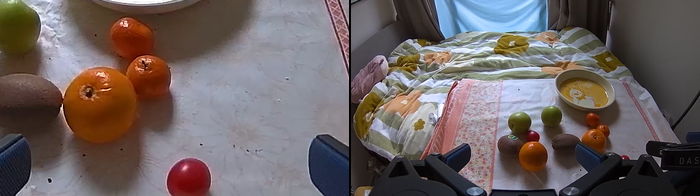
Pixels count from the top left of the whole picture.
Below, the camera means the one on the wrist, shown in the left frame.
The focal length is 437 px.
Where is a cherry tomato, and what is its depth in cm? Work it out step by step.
Position in the image: (188, 180)
Edge pixels: (166, 180), (211, 180)
Size in the image = 211 − 166 = 45 px
Actual size ≈ 3.3 cm
Distance from the camera = focal length × actual size / size in the image = 437 × 3.3 / 45 = 32.0 cm
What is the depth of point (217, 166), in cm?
32.6
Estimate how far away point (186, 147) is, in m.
0.338
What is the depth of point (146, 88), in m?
0.351
